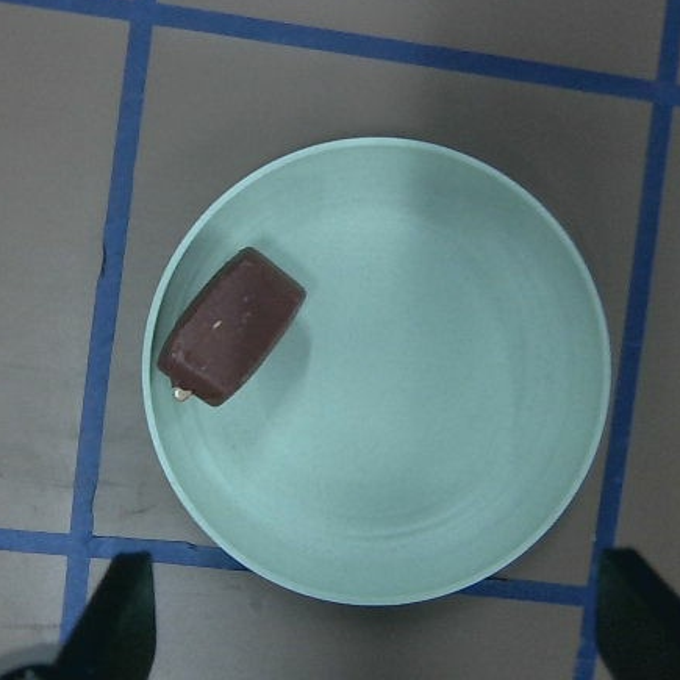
### how far left right up down to get on the dark reddish-brown bun
Answer in cm. Round it.
5 to the left, 4 up

### Is the pale green plate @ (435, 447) to the gripper's left or to its right?
right

### From this vantage point, how far off is the dark reddish-brown bun in cm? Round it. Just the number.
28

### How far ahead of your fingertips is the pale green plate, counting only the way the gripper faces in cm? Round it. Just the number.
17

